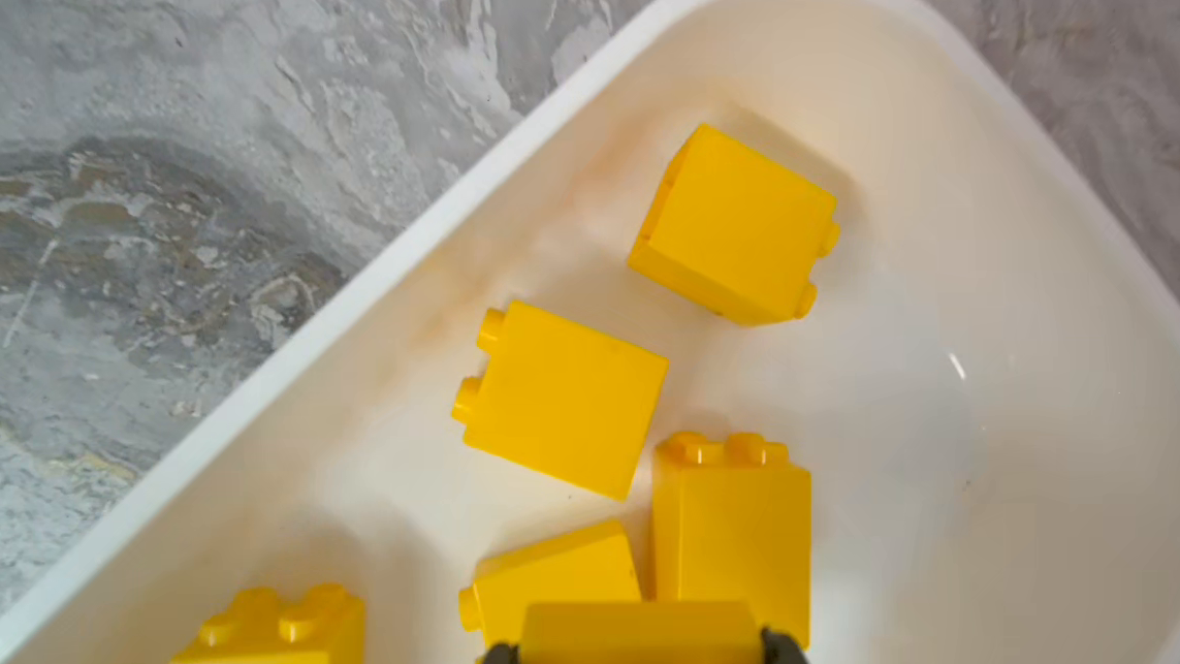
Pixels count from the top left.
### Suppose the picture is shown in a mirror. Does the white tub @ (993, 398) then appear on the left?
Yes

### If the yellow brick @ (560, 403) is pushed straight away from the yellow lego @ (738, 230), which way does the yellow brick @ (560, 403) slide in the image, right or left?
Left

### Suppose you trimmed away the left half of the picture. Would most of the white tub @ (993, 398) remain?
Yes

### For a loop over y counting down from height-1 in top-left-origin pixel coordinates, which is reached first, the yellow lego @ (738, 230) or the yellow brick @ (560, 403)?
The yellow brick

